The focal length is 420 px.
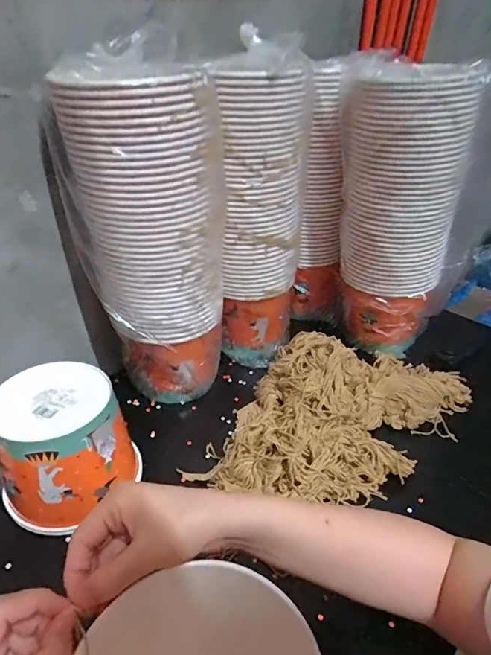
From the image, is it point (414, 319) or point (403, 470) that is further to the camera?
point (414, 319)

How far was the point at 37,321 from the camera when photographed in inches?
24.51

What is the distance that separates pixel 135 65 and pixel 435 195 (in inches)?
16.97

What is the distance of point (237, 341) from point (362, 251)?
0.269 metres

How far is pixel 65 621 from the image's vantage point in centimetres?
27.1

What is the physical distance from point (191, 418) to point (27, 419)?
24.7cm

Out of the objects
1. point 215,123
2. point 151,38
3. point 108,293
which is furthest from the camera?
point 108,293

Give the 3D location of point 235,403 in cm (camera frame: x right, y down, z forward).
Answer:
(-1.6, 12.4, 68.1)

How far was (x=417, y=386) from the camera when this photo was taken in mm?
630

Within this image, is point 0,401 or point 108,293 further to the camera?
point 108,293

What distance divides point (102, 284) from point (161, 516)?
347 millimetres

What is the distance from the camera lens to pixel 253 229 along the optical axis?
62.9cm

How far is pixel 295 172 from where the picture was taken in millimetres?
634

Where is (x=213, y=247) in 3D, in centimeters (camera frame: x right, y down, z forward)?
(-4.1, -10.5, 56.3)

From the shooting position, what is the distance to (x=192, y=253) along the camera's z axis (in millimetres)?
541

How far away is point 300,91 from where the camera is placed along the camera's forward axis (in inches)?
22.51

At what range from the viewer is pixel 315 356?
637mm

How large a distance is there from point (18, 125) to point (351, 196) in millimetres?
472

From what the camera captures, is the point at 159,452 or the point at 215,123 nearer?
the point at 215,123

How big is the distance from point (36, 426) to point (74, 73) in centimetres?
36.7

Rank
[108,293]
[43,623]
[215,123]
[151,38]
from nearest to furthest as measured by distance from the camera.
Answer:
1. [43,623]
2. [151,38]
3. [215,123]
4. [108,293]

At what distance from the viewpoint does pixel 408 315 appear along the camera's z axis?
2.379 ft

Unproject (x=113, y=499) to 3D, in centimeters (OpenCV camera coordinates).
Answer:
(-9.7, 12.7, 30.6)
